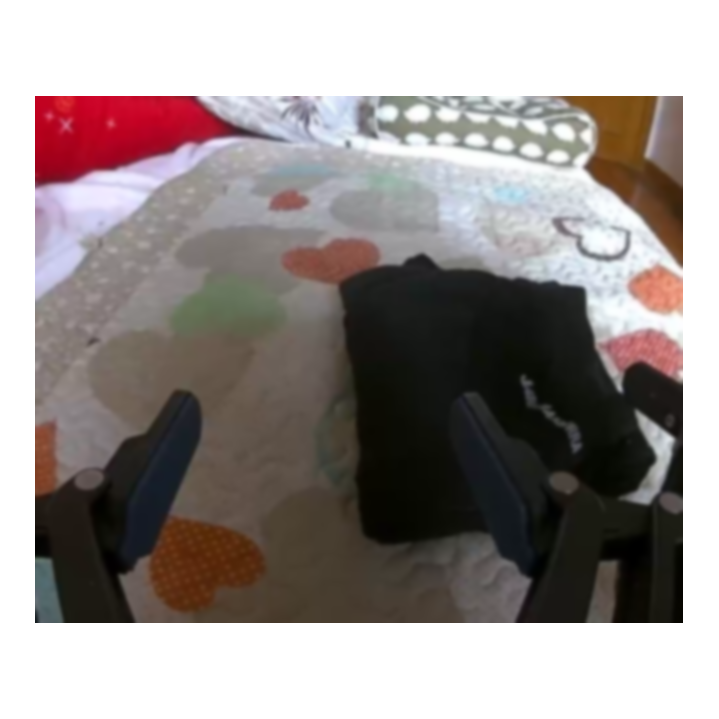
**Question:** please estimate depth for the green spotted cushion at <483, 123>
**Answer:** 575 millimeters

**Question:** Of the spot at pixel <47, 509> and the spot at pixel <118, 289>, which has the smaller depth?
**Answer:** The spot at pixel <47, 509>

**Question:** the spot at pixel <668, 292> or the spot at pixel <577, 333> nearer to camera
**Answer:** The spot at pixel <577, 333>

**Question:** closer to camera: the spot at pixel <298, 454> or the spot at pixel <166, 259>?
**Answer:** The spot at pixel <298, 454>

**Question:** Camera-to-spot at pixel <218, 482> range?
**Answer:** 217 millimeters

